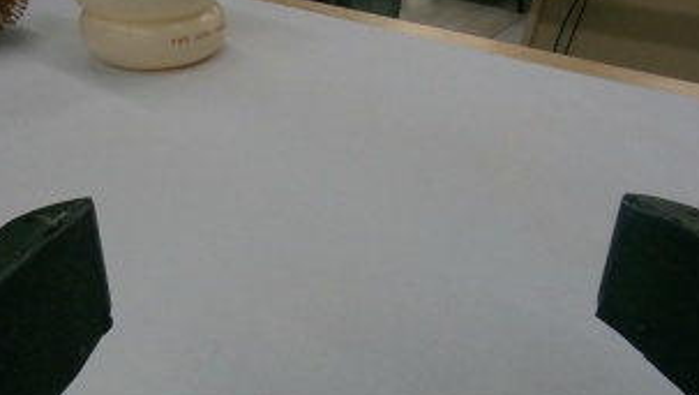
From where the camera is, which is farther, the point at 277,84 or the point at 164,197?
the point at 277,84

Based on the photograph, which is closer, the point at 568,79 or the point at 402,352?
the point at 402,352

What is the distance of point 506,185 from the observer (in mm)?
250

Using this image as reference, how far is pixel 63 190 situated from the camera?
0.732 ft

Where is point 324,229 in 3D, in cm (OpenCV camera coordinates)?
(-1.1, 1.4, 21.3)

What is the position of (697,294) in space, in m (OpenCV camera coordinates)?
(0.051, 0.014, 0.076)

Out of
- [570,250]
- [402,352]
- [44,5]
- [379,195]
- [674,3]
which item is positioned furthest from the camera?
[674,3]

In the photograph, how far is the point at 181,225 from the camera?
208 millimetres

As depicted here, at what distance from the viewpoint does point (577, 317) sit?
181 mm

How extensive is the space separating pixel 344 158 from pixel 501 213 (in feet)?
0.272

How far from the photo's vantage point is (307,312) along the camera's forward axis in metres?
0.174

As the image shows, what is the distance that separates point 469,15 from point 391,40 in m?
3.007

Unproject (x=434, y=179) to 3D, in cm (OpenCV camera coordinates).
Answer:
(4.2, -0.9, 25.1)

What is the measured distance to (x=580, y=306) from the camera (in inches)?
7.29

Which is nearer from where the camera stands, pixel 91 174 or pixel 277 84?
pixel 91 174

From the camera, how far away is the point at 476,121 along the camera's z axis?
1.009 ft

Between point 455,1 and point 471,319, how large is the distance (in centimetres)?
358.5

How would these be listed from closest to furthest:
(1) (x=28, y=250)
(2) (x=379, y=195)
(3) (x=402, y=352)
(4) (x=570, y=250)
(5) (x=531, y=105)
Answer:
(1) (x=28, y=250) < (3) (x=402, y=352) < (4) (x=570, y=250) < (2) (x=379, y=195) < (5) (x=531, y=105)

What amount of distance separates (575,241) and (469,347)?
81mm

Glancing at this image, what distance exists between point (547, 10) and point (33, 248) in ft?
5.258

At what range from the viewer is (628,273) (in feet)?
0.289

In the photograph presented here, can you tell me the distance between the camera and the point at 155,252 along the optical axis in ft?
0.636

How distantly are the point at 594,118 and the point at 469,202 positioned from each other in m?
0.133
